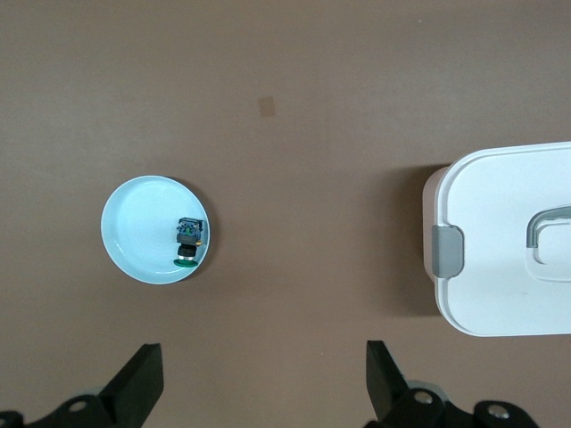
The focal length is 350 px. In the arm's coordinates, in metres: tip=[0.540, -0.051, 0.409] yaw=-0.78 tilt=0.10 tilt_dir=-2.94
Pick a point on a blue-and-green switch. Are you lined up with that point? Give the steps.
Blue-and-green switch: pixel (187, 240)
Spot straight below the gripper: (296, 211)
Offset right in the picture ≈ -0.176 m
Offset up in the picture ≈ -0.039 m
Picture right, in the arm's axes = (cos(yaw), sin(yaw)) = (cos(-0.78), sin(-0.78)) = (0.711, -0.703)
Picture up, in the arm's axes = (-sin(yaw), cos(yaw)) = (0.703, 0.711)
Move = offset right * picture right + offset up * picture up = -0.176 * (0.711, -0.703) + (-0.039) * (0.703, 0.711) = (-0.153, 0.096) m
Target = tip + move = (0.540, -0.051) + (-0.153, 0.096) = (0.387, 0.045) m
Length of the move = sqrt((-0.153)^2 + 0.096^2) = 0.181 m
Lined up (within 0.02 m)? 0.181 >= 0.02, so no
